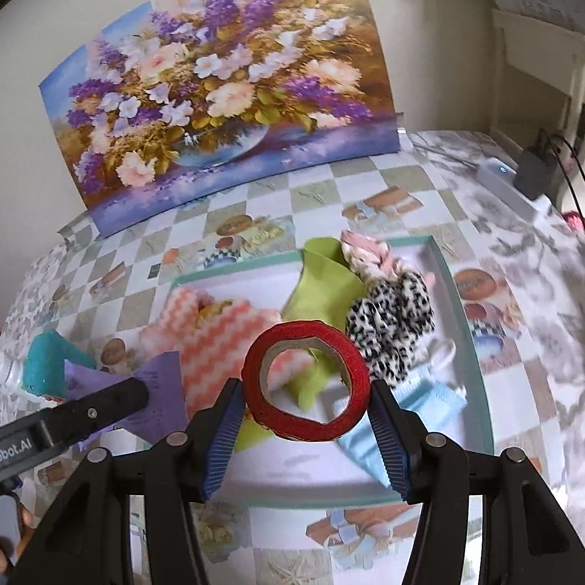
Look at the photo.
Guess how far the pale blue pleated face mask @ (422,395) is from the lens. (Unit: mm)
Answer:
189 mm
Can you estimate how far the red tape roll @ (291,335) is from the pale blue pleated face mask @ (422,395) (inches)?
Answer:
4.9 in
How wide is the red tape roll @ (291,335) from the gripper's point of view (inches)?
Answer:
2.1 in
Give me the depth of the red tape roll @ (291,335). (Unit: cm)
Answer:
12.6 cm
